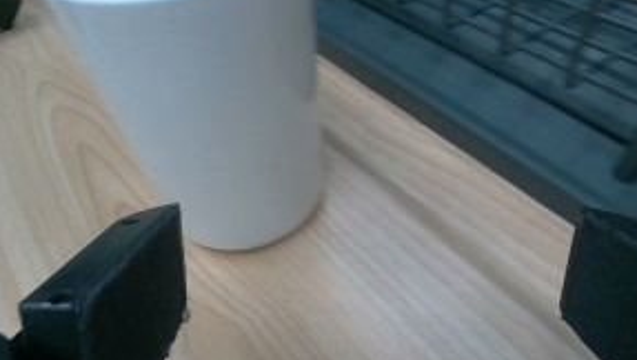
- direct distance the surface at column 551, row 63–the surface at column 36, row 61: 28 centimetres.
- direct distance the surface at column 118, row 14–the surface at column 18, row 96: 20 centimetres.
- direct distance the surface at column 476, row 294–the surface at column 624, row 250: 9 centimetres.
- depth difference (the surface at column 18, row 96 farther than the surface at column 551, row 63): 6 centimetres.
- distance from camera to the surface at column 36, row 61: 29 centimetres.
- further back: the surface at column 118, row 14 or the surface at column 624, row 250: The surface at column 118, row 14.
